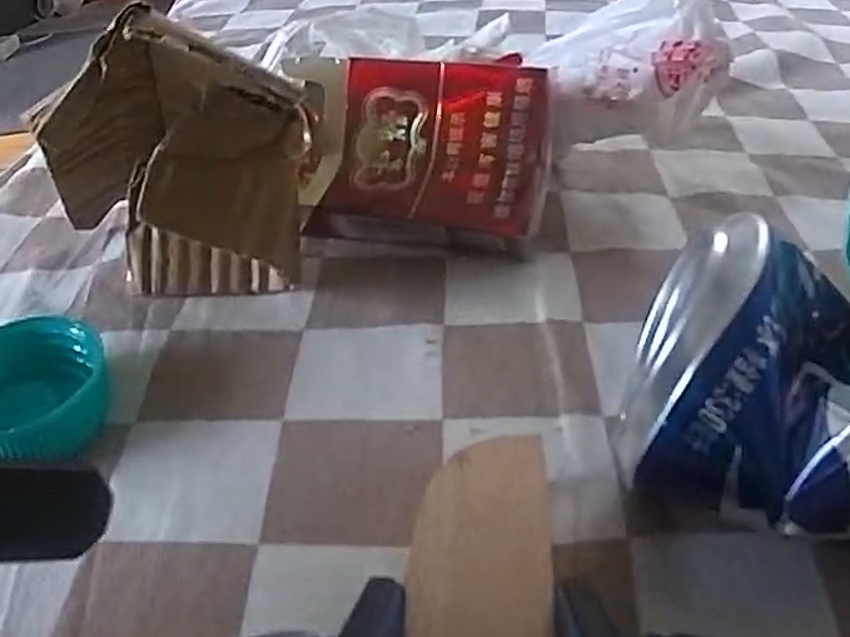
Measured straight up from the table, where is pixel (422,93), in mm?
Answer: 42
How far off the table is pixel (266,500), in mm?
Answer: 0
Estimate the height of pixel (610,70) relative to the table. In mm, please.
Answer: 48
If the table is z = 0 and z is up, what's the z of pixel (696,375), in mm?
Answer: 43
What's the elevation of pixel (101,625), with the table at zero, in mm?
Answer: 0
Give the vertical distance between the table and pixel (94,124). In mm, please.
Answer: 66
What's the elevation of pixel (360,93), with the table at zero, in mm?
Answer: 42
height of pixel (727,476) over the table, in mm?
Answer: 30
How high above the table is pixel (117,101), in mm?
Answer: 70
